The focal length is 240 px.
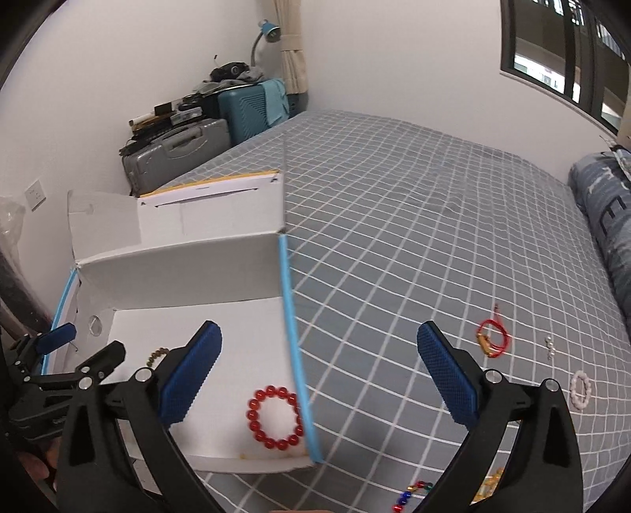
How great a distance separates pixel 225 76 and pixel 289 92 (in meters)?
0.338

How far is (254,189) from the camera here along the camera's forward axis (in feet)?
1.534

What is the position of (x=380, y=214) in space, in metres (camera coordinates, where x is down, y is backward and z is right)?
(-0.095, -0.524, 0.130)

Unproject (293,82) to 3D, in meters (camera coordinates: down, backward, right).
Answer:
(-0.869, -0.974, -0.142)

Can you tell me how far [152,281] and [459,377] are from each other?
355 millimetres

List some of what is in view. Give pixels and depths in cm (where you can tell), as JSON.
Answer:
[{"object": "grey checked bedspread", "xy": [414, 237], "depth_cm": 46.5}, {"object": "red string bracelet", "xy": [493, 339]}, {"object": "white bead bracelet", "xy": [581, 390]}, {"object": "red bead bracelet", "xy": [275, 417]}, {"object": "blue pillow", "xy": [607, 205]}]

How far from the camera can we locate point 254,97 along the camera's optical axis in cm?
88.8

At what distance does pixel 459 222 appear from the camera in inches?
20.11

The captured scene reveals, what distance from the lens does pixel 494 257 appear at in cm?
42.3

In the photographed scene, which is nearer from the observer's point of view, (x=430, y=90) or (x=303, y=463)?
(x=303, y=463)

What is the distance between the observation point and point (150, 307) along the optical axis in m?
0.315

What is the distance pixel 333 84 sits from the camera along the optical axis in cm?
101.9

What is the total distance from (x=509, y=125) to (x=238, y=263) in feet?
3.808

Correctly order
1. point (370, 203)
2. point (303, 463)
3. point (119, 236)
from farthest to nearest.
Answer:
point (370, 203), point (119, 236), point (303, 463)

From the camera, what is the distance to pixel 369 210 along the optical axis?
1.758 ft

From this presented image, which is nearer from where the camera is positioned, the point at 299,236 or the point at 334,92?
the point at 299,236

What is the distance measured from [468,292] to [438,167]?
0.552 m

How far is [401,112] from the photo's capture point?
95.0cm
